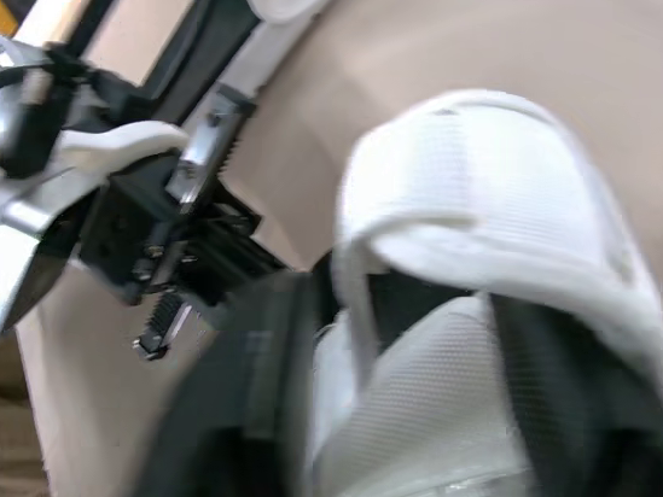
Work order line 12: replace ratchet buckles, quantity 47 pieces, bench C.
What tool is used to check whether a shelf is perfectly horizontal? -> A spirit level
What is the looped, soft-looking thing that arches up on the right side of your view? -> It is a raised fabric strap.
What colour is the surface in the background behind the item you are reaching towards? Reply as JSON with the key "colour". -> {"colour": "beige"}
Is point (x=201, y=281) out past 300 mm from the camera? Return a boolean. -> false
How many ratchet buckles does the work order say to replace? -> 47 pieces
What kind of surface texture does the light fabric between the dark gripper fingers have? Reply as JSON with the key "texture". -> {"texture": "woven"}
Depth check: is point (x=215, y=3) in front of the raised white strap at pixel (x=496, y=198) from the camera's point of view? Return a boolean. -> false
